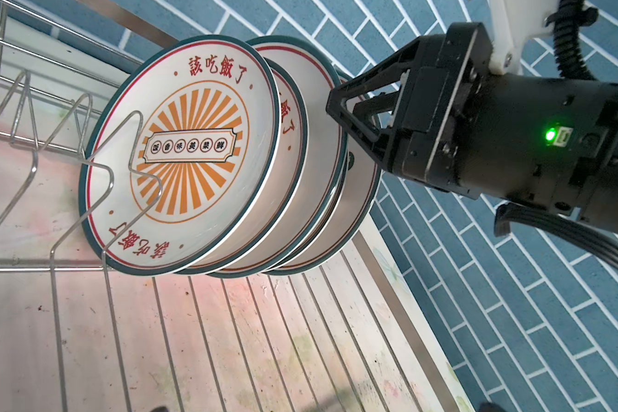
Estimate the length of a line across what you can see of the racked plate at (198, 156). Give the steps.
Real size: about 18.0 cm
Edge pixels: (116, 268), (243, 42)
Size in pixels = sqrt((243 - 116)^2 + (268 - 42)^2) = 259 px
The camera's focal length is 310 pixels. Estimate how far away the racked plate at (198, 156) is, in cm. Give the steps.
Depth = focal length * real size / size in pixels = 310 * 18.0 / 259 = 21.5 cm
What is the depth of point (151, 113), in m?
0.264
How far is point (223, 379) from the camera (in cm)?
26.5
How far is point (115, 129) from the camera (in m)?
0.245
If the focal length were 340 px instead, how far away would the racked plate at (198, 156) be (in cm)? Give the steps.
Depth = focal length * real size / size in pixels = 340 * 18.0 / 259 = 23.6 cm
